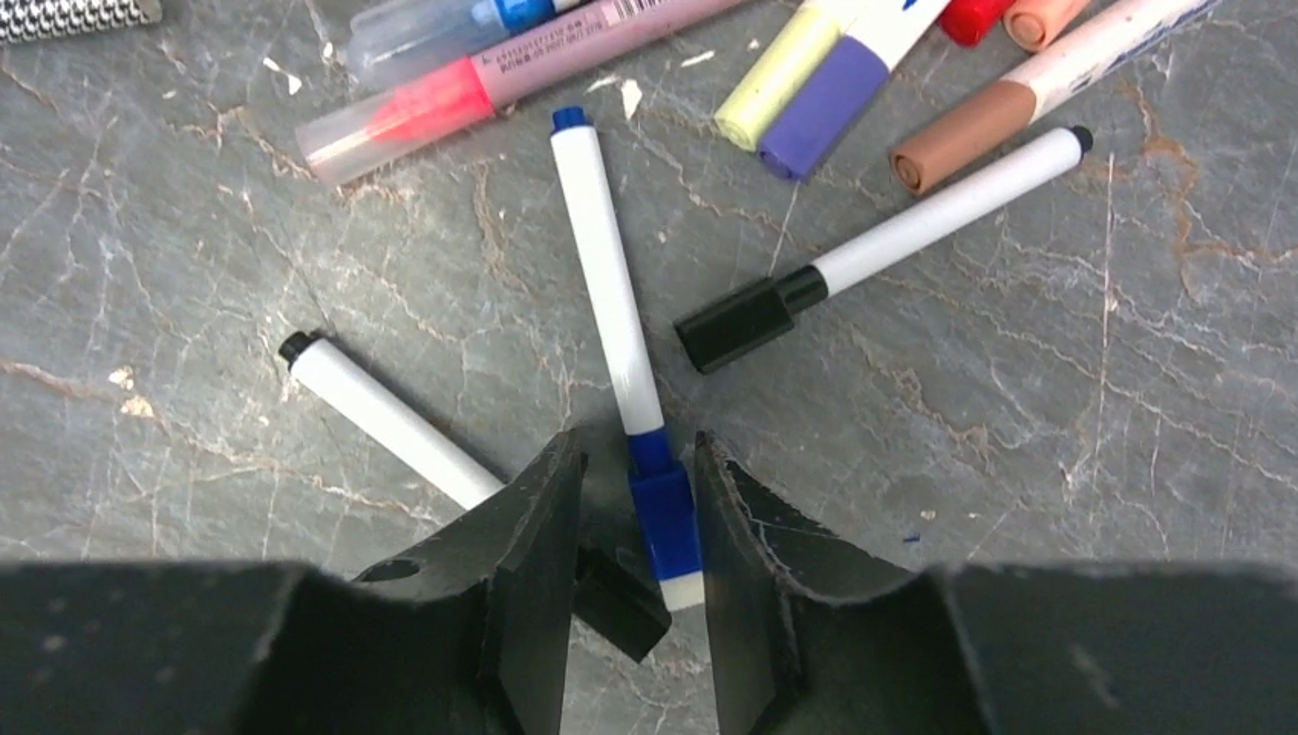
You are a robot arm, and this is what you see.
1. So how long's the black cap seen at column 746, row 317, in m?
0.034 m
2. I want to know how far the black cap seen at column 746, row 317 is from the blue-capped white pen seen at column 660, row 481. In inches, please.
1.6 in
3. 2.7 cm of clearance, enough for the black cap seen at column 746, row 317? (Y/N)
Y
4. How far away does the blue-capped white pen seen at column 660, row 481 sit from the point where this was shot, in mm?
148 mm
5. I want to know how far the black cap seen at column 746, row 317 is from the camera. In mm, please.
144 mm
